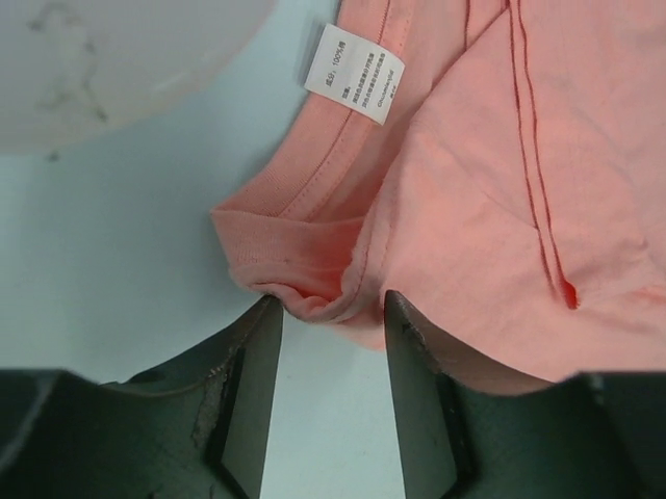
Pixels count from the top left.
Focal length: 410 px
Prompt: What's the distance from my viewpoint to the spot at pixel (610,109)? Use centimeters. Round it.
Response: roughly 22 cm

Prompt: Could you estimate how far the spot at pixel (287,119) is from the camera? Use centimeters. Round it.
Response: roughly 15 cm

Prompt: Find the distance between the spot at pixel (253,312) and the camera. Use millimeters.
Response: roughly 121 mm

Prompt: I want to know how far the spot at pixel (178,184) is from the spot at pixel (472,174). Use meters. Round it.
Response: roughly 0.13 m

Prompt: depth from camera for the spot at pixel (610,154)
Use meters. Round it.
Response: roughly 0.22 m

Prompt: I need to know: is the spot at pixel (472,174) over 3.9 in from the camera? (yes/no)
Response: yes

